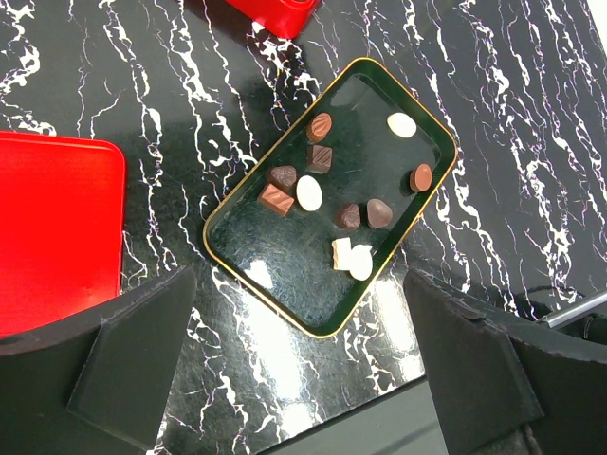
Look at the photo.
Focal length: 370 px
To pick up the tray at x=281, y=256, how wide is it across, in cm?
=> 18.2 centimetres.
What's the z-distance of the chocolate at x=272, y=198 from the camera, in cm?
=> 39.7 centimetres.
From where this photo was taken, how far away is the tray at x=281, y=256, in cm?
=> 40.6 centimetres.
